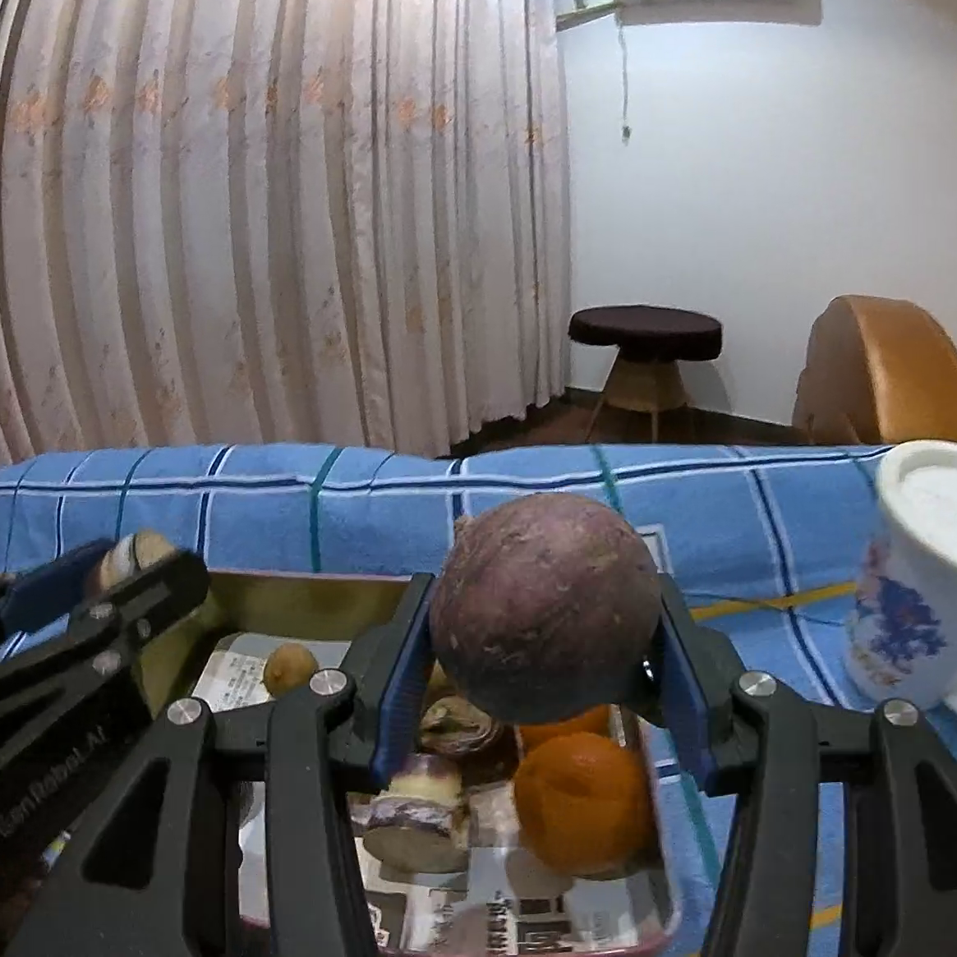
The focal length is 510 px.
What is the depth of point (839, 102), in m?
1.472
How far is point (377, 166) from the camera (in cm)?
123.6
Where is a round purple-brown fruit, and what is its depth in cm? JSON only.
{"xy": [548, 587], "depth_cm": 8.2}
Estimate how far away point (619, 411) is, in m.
2.018
